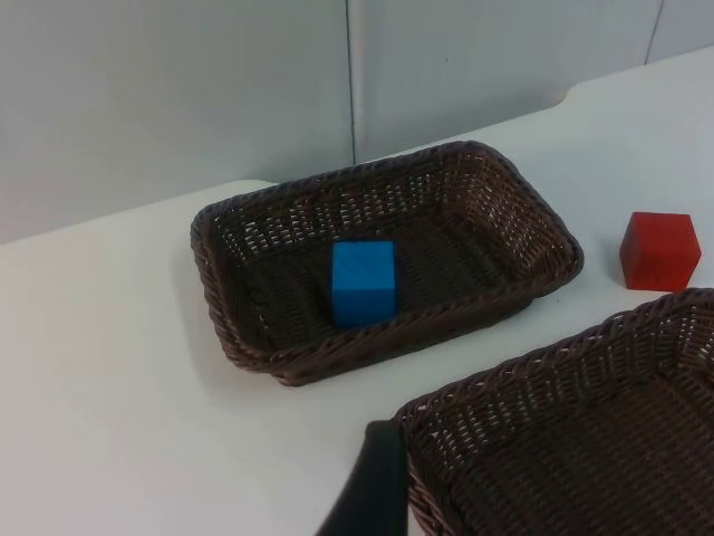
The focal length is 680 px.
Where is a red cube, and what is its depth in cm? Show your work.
Location: (658, 251)
Endpoints: (657, 290), (661, 213)
Apparent span = sqrt((661 - 657)^2 + (290 - 213)^2) = 77 px
Physical span ≈ 6.7 cm
Depth = focal length * physical span / apparent span = 680 * 6.7 / 77 = 59.2 cm
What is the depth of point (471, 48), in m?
0.746
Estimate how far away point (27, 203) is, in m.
0.651
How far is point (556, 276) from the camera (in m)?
0.529
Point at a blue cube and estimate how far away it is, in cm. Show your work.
Location: (363, 283)
Endpoints: (330, 285), (396, 285)
Apparent span = 396 - 330 = 66 px
Physical span ≈ 5.1 cm
Depth = focal length * physical span / apparent span = 680 * 5.1 / 66 = 52.5 cm
